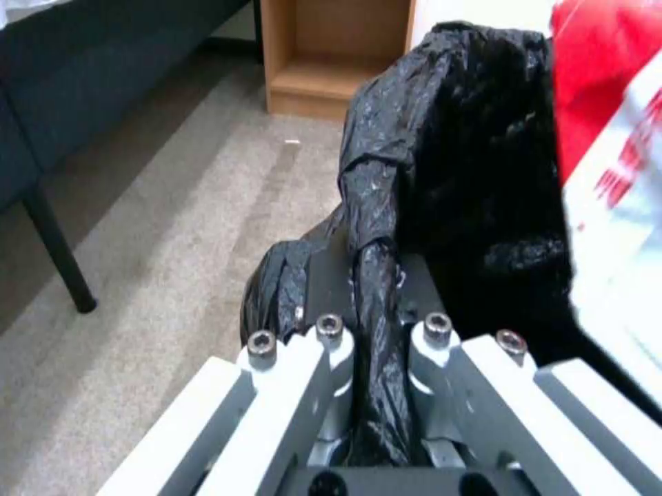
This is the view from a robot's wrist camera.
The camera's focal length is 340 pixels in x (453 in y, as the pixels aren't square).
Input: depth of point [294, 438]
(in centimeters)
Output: 6.9 cm
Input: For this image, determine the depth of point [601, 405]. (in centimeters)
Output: 6.5 cm
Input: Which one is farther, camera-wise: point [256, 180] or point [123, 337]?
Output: point [256, 180]
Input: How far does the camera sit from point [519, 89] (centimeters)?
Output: 14.0 cm
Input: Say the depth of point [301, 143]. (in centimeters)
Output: 90.5 cm
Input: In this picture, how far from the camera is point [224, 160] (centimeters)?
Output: 84.1 cm
